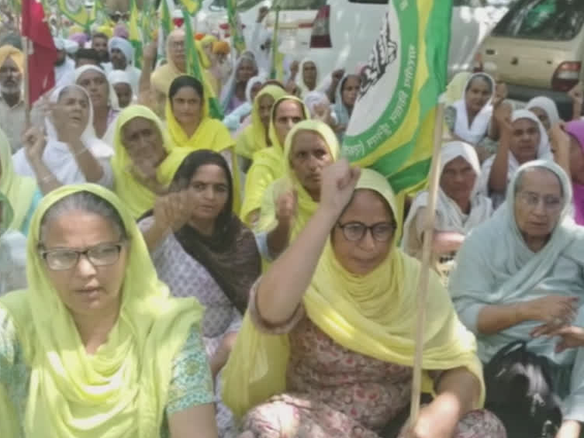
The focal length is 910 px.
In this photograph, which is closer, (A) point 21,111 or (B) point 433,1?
(B) point 433,1

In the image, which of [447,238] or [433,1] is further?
[447,238]

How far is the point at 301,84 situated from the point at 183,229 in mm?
5309

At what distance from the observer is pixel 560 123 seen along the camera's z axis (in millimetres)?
4435

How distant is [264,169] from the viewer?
4720mm

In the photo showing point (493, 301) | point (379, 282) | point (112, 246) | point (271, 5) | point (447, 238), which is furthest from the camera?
point (271, 5)

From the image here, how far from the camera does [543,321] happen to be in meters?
3.16

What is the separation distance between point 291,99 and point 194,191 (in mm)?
1776

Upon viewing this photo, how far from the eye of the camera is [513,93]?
29.2 ft

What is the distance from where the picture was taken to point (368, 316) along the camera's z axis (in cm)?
267

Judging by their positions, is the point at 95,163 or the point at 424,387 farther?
the point at 95,163

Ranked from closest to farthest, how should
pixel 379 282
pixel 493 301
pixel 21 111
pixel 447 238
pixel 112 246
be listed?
pixel 112 246
pixel 379 282
pixel 493 301
pixel 447 238
pixel 21 111

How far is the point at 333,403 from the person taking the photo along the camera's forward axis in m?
2.68

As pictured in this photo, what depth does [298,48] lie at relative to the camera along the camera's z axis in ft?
33.6

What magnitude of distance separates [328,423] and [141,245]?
803 mm

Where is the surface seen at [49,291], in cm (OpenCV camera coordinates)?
(-57, 17, 214)

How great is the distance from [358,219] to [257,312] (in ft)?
1.33

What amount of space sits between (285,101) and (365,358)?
8.77 ft

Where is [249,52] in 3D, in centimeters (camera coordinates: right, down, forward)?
(-44, -171, 932)

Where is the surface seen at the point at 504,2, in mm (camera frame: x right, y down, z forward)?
(2454, -2499, 10518)

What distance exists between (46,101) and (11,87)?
1.70 metres

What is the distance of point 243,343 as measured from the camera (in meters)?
2.68

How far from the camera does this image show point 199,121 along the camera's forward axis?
545cm
